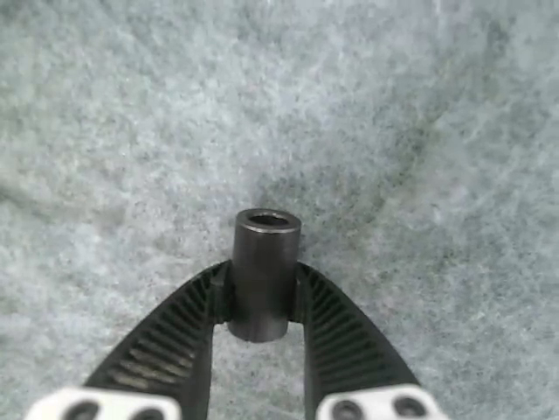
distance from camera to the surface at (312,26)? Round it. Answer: 0.12 meters.
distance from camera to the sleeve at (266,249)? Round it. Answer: 0.11 meters.
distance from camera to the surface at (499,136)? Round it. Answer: 0.12 meters.
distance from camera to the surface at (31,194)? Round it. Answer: 0.12 meters.
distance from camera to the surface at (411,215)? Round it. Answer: 0.13 meters.
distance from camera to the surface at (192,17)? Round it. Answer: 0.11 meters.
